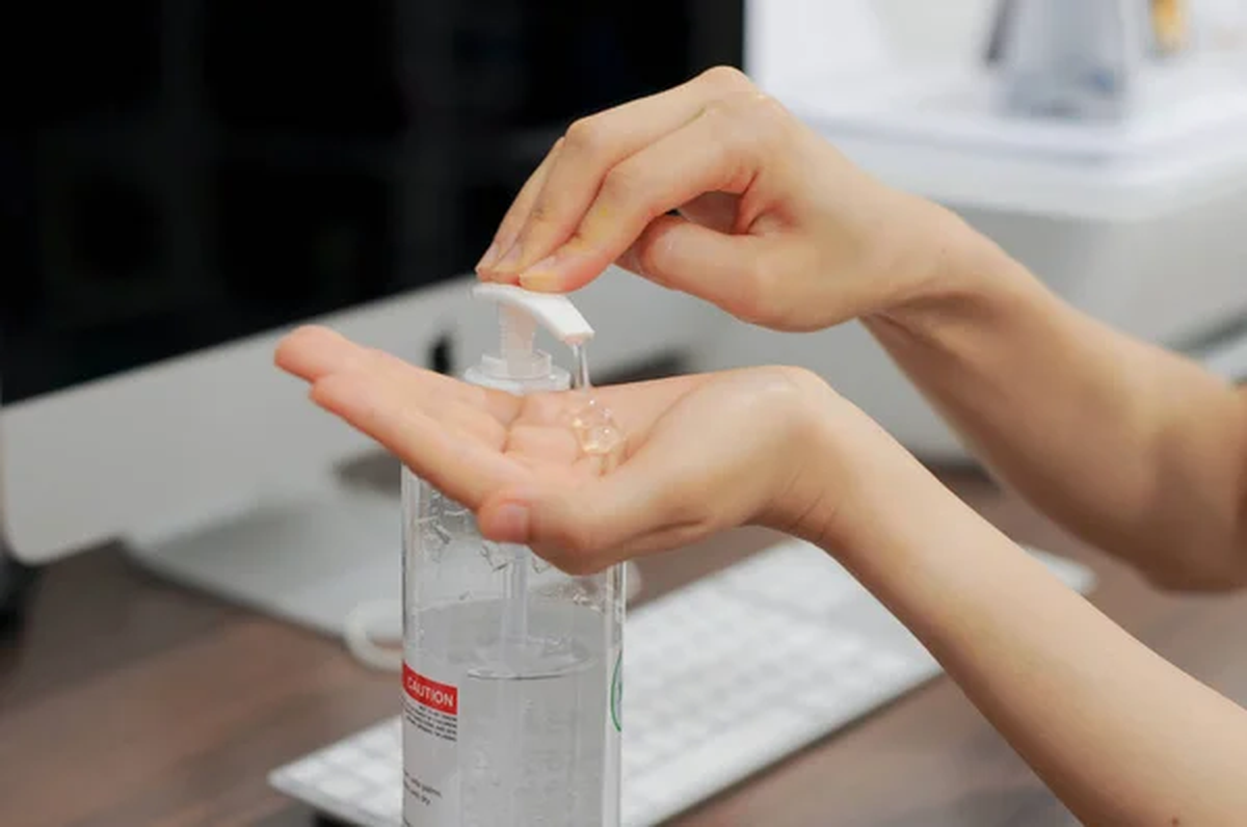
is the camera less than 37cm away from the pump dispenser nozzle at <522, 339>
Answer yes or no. no
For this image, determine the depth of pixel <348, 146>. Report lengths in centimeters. 113.5cm
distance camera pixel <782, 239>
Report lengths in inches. 38.4in
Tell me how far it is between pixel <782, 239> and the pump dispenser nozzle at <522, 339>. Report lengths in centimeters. 17.1cm
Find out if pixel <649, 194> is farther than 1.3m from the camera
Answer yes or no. no
